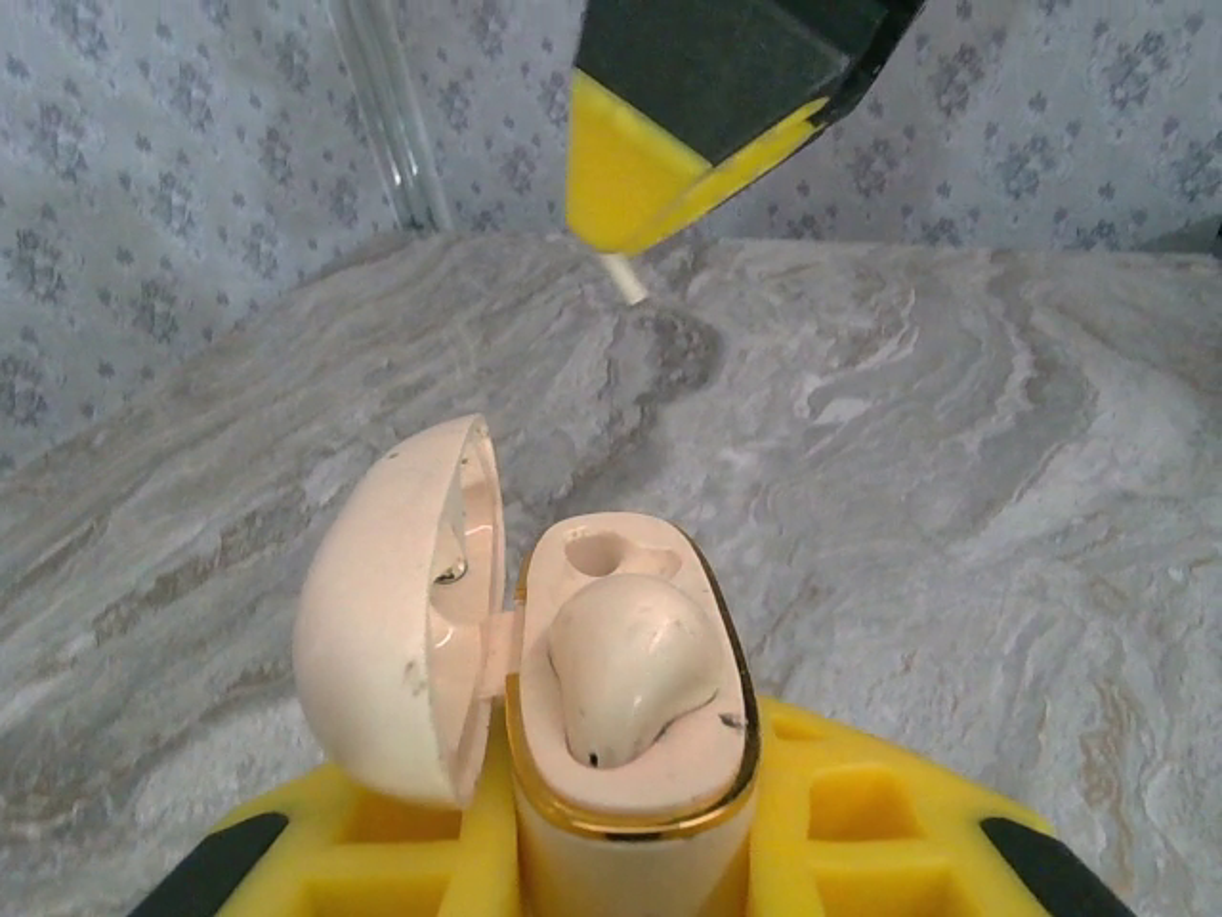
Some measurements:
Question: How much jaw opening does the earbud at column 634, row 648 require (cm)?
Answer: 1.4 cm.

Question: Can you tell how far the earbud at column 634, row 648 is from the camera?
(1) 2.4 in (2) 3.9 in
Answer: 1

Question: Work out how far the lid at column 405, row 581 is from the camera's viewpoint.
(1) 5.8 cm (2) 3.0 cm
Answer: 1

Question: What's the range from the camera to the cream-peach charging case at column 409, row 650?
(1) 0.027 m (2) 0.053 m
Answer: 2

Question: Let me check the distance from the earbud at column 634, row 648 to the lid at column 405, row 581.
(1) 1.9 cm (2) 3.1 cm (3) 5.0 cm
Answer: 1

